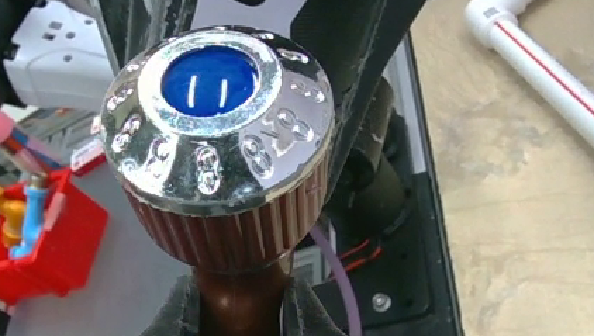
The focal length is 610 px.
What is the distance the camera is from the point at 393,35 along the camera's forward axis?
0.16m

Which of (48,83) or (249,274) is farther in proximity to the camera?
(48,83)

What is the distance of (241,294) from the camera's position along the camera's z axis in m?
0.12

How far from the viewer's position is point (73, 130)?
86.8cm

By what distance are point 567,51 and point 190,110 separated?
49.1 centimetres

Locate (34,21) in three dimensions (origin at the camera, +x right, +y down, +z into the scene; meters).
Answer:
(-0.184, -0.102, 0.425)

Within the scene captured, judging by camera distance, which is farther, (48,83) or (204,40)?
(48,83)

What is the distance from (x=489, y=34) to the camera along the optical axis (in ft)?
1.77

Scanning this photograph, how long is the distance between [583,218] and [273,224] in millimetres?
380

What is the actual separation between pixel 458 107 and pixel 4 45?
362 millimetres

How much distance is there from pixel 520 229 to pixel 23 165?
2.015 ft

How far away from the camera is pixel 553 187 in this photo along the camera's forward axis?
1.466ft

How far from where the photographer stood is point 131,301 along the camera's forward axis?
0.59m

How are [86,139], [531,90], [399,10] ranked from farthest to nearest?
1. [86,139]
2. [531,90]
3. [399,10]

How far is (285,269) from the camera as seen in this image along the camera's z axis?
121 millimetres

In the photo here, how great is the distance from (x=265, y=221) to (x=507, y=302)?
356 mm

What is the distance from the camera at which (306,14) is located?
0.642ft

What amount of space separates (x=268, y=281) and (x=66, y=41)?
35.4cm

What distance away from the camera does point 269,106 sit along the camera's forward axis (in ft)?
0.31

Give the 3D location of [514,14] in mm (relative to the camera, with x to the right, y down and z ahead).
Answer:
(185, -130, 552)

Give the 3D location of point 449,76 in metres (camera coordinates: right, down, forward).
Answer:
(0.135, -0.080, 0.569)

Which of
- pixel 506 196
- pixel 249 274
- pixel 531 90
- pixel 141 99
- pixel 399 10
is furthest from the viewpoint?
pixel 531 90

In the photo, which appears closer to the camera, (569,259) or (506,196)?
(569,259)
